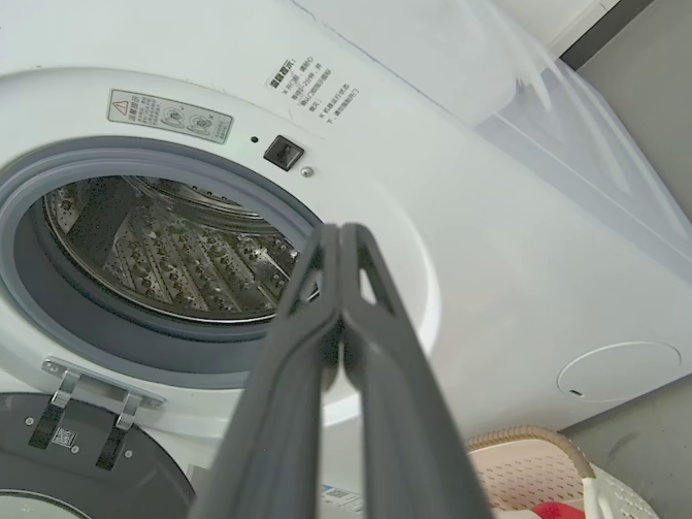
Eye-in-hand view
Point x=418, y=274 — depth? 43.5 centimeters
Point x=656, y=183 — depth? 63.1 centimeters
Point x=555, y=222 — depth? 37.0 centimeters
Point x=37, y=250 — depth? 50.1 centimeters
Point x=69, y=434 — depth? 56.2 centimeters
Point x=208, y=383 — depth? 59.3 centimeters
